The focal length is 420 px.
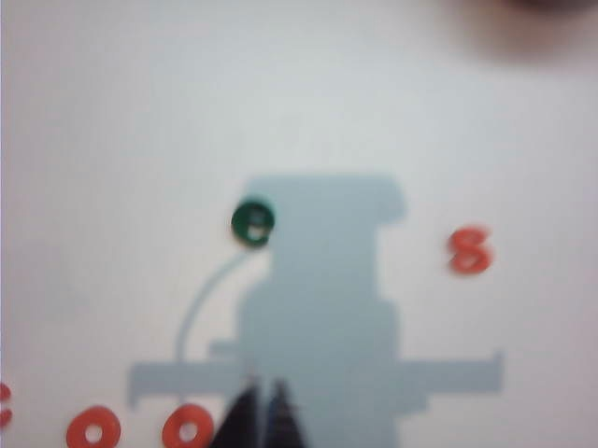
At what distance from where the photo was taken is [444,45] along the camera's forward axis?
232 millimetres

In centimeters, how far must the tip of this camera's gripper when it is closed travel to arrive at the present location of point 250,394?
13.1

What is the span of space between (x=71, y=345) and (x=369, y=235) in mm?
162

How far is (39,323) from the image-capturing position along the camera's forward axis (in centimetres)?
21.7

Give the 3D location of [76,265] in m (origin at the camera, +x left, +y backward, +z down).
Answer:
(0.117, -0.219, 0.022)

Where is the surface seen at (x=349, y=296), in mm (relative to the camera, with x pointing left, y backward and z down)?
(-24, -222, 39)

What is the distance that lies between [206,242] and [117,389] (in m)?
0.09

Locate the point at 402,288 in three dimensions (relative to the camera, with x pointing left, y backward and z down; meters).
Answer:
(-0.051, -0.223, 0.035)

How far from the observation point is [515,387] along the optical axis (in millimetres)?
220

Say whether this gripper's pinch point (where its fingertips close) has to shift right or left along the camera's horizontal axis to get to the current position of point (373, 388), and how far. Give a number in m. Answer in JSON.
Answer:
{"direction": "right", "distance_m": 0.044}

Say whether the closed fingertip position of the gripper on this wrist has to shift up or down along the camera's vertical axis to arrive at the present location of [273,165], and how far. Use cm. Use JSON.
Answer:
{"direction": "up", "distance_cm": 6.8}

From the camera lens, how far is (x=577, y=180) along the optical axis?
230 millimetres

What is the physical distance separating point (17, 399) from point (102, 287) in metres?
0.07

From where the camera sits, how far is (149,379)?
8.48 inches

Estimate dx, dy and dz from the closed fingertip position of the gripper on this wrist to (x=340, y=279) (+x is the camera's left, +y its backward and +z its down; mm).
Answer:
(-28, -127, -7)

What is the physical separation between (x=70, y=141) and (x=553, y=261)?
0.26 m

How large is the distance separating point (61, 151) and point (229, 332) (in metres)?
0.13

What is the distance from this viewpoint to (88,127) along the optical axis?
8.84 inches

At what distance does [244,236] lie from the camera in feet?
0.73

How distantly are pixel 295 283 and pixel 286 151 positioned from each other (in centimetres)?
7.0

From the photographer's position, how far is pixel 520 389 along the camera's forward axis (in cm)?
22.0

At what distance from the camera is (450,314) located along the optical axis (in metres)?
0.22
